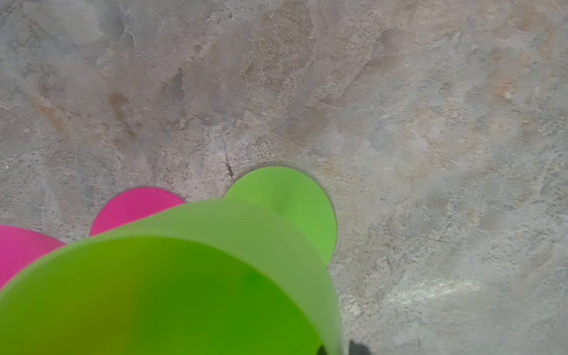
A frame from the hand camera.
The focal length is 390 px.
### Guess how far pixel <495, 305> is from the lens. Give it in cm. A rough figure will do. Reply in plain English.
Relative to the camera, pixel <495, 305> sits at a depth of 23 centimetres.

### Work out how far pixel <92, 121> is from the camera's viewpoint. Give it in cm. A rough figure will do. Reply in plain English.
From the lens, pixel <92, 121> is about 27 centimetres away.

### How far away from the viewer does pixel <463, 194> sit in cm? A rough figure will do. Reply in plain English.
Pixel <463, 194> is at a depth of 23 centimetres.

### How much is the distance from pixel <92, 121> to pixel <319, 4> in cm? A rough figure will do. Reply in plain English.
The estimated distance from pixel <319, 4> to pixel <92, 121> is 16 centimetres.

